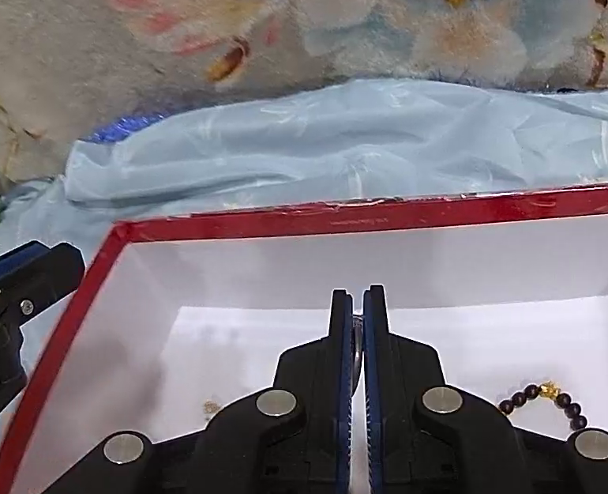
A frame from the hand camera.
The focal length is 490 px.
In this image, the depth of pixel (505, 235) is roughly 23 centimeters.
The segment joining pixel (387, 358) and pixel (385, 224) has a length of 16 centimeters.
The camera is separated from pixel (539, 211) by 22 centimeters.
The z-distance from the camera to pixel (387, 358) is 10 centimeters.
From pixel (283, 203) to pixel (1, 200) it is 44 centimeters.
